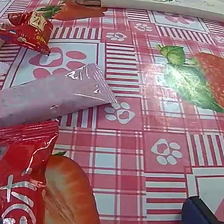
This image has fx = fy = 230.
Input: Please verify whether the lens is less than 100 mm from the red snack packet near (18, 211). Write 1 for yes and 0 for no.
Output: 1
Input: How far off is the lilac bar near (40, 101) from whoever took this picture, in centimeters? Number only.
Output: 13.2
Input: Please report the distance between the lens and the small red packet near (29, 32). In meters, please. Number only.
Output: 0.165
